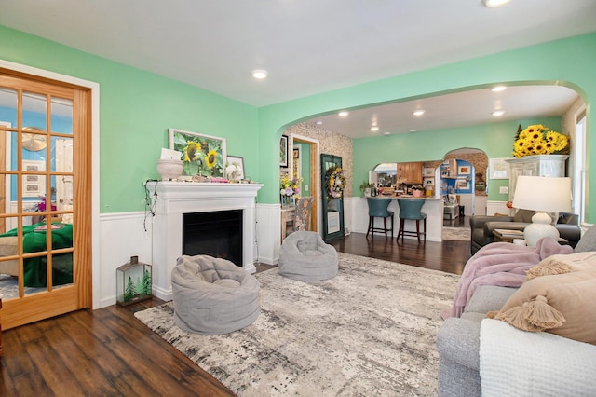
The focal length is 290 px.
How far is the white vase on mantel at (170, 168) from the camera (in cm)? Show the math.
Edges: (157, 169), (183, 169)
True span: about 28.4 cm
Span in the image = 183 - 157 = 26 px
Depth = focal length * true span / span in the image = 290 * 28.4 / 26 = 316.8 cm
